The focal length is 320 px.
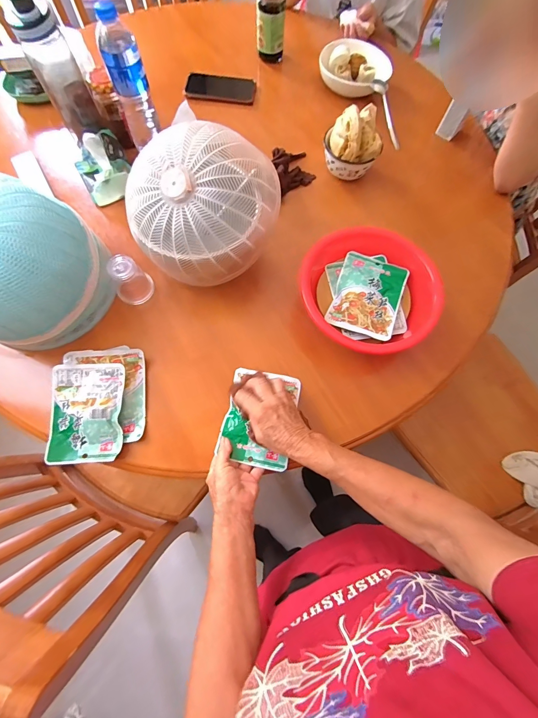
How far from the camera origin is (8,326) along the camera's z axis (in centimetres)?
46.0

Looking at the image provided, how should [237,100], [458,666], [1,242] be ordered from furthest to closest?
[237,100] → [1,242] → [458,666]

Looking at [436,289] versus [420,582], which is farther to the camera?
[436,289]

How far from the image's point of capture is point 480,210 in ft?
1.925

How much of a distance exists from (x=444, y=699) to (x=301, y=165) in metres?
0.806

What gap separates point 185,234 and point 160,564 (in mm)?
1183

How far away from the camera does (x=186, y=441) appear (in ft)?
1.695

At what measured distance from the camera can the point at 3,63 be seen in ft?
2.231

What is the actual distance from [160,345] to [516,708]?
53.8cm

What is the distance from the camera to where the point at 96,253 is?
0.528m

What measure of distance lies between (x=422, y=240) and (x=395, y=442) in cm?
49.4

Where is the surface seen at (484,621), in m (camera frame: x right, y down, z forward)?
(0.146, 0.178, 0.216)

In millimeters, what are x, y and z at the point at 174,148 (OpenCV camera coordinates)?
(-134, -300, 456)

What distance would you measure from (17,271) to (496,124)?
0.985 m

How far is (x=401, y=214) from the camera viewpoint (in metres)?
0.640

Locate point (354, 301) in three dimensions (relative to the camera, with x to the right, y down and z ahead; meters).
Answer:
(0.144, -0.097, 0.537)

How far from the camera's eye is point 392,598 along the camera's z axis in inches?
10.11

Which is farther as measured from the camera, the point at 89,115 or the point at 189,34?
the point at 189,34

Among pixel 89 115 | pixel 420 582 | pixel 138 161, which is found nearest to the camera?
pixel 420 582

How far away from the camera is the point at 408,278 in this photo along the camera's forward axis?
56.6 centimetres

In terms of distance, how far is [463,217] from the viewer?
57.9 centimetres

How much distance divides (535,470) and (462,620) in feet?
2.526

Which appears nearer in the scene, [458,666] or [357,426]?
[458,666]
